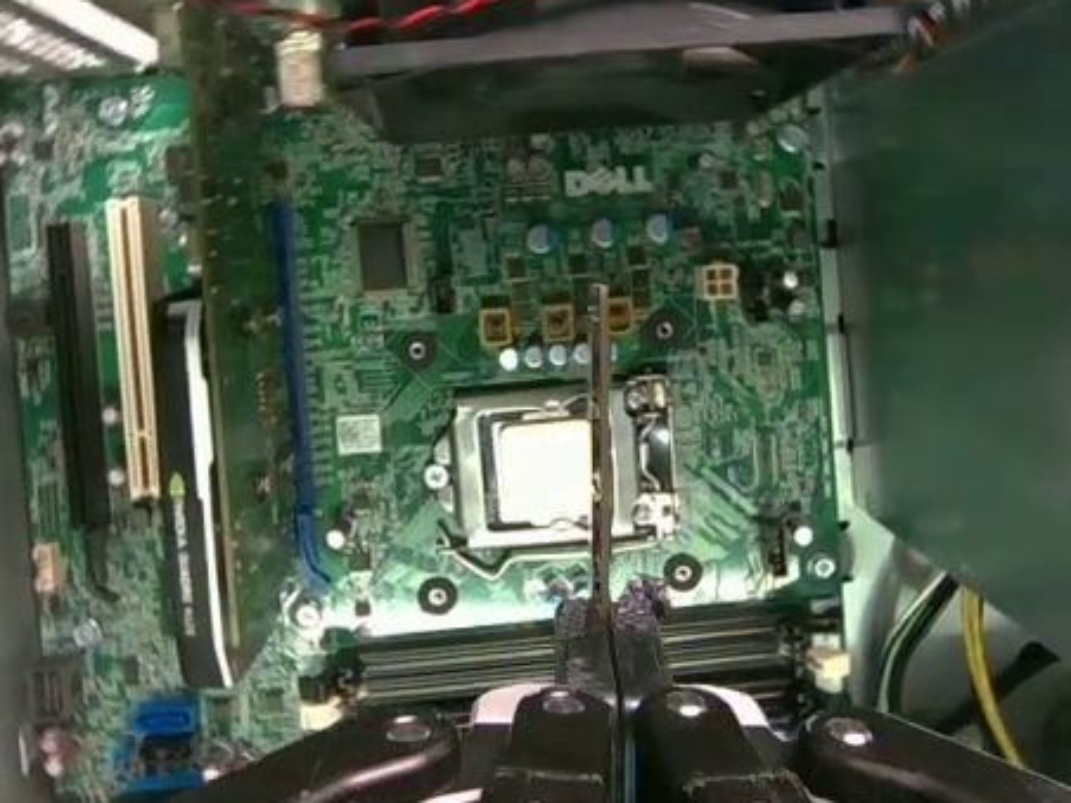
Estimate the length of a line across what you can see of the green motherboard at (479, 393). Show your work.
Physical size ≈ 24.4 cm
Edges: (24, 424), (825, 370)
Size in the image = √((825 - 24)² + (424 - 370)²) = 803 px
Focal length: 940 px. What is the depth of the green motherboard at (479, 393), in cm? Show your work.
Depth = focal length · physical size / size in the image = 940 · 24.4 / 803 = 28.6 cm
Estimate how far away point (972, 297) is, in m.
0.212
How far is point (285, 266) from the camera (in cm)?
27.6
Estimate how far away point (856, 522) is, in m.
0.302
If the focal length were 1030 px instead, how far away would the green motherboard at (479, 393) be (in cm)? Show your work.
Depth = focal length · physical size / size in the image = 1030 · 24.4 / 803 = 31.3 cm
